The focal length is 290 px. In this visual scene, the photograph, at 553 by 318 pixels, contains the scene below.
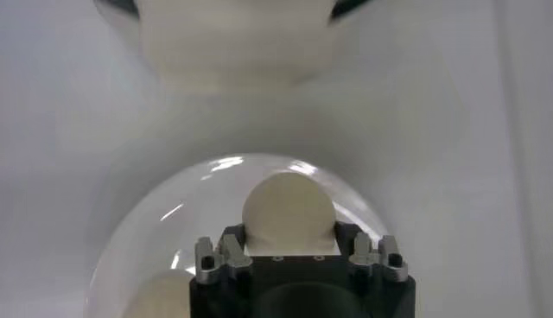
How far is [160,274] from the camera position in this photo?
0.285 metres

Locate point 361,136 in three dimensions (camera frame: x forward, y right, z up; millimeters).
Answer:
(330, 96, 32)

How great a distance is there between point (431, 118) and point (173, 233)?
323mm

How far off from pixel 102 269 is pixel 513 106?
50.4cm

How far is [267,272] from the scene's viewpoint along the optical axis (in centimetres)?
14.9

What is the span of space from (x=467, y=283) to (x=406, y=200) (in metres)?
0.128

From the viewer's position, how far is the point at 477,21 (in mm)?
359

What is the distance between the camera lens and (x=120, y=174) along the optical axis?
29.2 centimetres

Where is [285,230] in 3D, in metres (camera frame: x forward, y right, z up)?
(0.206, 0.005, -0.048)

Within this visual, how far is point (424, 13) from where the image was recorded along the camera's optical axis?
0.349 metres

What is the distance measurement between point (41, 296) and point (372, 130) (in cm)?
38.5

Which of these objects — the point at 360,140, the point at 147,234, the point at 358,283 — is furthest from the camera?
the point at 360,140

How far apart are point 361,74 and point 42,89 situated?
342 millimetres

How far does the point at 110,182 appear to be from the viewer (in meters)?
0.290

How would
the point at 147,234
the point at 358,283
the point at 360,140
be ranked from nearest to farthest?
the point at 358,283
the point at 147,234
the point at 360,140

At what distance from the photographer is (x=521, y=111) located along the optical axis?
0.355m

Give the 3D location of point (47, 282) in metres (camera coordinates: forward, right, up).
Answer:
(0.277, -0.227, -0.116)

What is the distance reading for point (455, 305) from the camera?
1.107ft

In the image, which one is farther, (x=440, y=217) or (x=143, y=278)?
(x=440, y=217)

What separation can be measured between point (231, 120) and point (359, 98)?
151mm

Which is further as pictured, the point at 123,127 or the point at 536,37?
the point at 536,37

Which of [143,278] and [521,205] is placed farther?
[521,205]

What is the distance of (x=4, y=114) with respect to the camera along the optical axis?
11.05 inches
